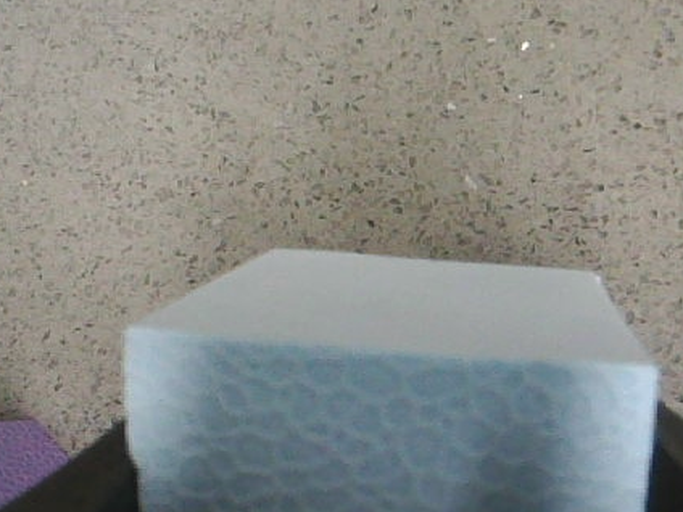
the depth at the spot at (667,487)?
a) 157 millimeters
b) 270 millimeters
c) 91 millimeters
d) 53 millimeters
c
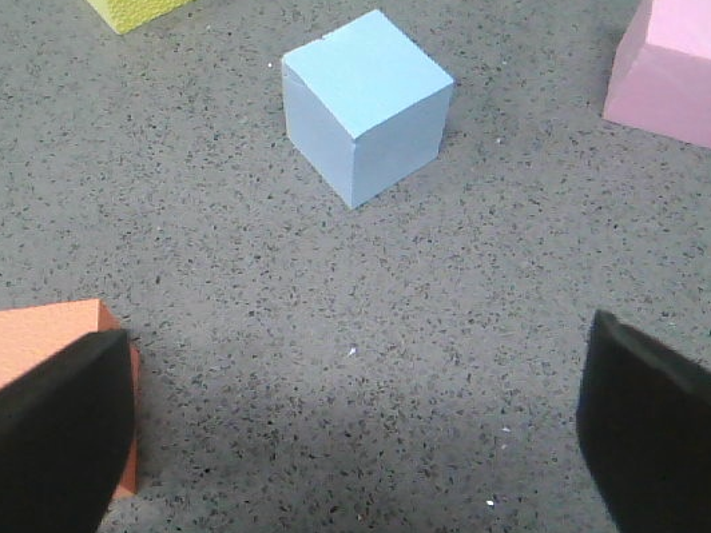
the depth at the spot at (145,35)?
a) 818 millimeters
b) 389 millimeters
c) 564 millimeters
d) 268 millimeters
b
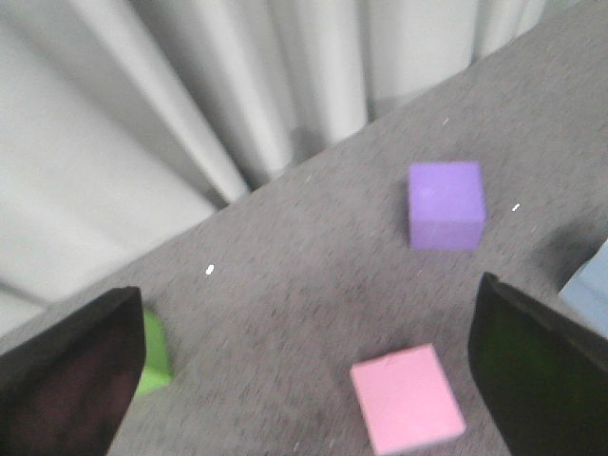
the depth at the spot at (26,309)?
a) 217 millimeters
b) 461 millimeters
b
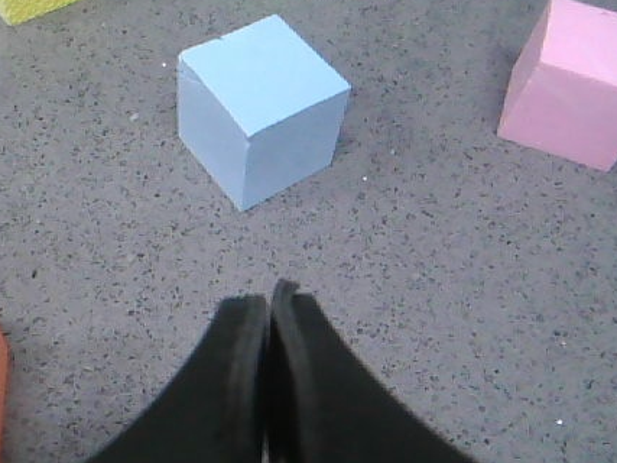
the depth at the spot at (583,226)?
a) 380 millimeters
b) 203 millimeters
a
